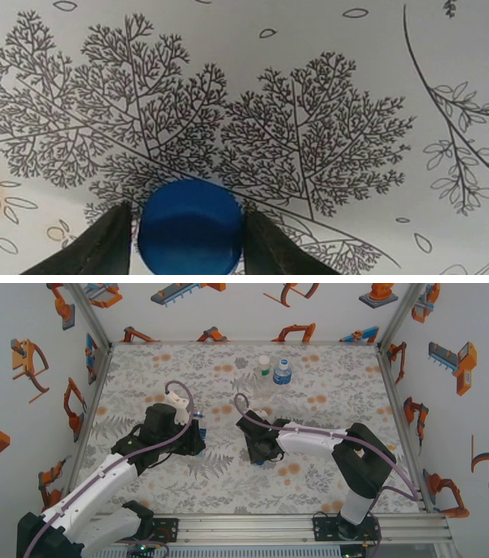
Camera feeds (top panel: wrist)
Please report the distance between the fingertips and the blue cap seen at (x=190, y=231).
0.5 inches
